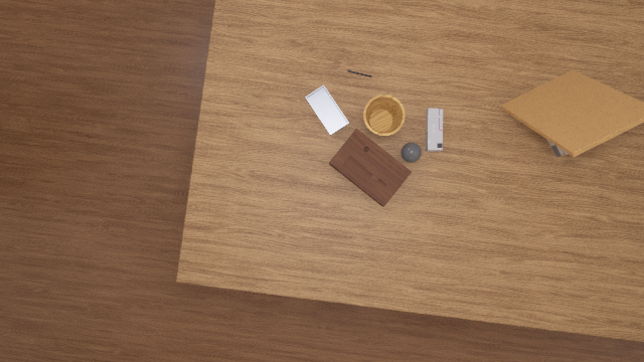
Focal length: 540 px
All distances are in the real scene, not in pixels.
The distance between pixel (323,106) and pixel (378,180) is 20 centimetres.
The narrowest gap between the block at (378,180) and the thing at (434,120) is 6 centimetres.
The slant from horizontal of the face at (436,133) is 0 degrees.
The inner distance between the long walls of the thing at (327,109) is 4 centimetres.
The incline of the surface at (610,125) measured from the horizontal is 55 degrees.
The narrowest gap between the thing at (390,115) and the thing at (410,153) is 4 centimetres.
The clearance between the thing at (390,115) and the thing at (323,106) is 4 centimetres.
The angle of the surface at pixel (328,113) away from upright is 90 degrees.
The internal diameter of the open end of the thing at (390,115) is 7 centimetres.
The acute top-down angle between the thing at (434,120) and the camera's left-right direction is 89 degrees.
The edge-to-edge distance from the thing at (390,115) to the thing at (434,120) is 6 centimetres.
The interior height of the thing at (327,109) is 1 centimetre.
